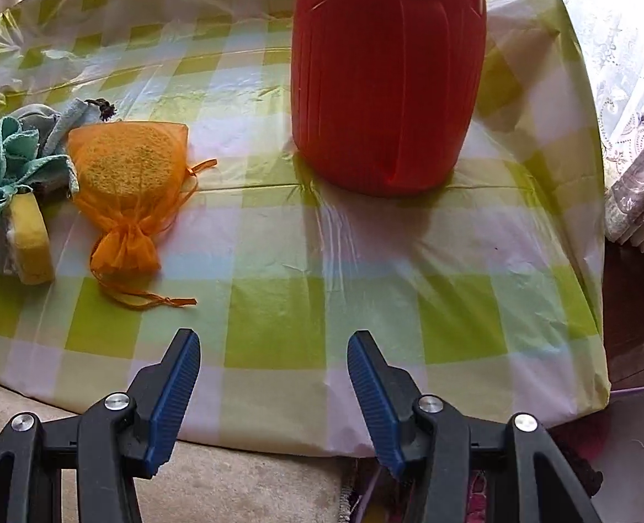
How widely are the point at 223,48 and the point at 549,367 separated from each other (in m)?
0.486

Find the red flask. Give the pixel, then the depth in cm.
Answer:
[388,55], 14.8 cm

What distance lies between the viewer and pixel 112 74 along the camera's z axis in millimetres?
351

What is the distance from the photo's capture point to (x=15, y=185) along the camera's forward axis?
170 mm

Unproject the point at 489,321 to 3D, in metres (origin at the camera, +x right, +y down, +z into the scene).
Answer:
(0.106, 0.038, 0.192)

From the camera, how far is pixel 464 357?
7.14 inches

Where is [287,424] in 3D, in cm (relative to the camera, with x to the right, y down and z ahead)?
(-1.6, 8.4, 16.0)

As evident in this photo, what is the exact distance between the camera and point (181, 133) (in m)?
0.249

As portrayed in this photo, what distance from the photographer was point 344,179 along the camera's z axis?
0.756 feet

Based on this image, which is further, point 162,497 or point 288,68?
point 288,68

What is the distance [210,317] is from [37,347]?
13.2cm

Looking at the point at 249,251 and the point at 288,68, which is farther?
the point at 288,68

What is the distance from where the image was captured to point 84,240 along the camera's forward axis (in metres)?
0.212

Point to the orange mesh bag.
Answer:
(129, 182)

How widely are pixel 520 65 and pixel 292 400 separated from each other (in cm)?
32.2

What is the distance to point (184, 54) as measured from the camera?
1.210ft

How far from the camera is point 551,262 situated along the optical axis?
0.211 meters

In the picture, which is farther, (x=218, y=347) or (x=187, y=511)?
(x=218, y=347)

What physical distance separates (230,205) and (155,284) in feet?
0.252
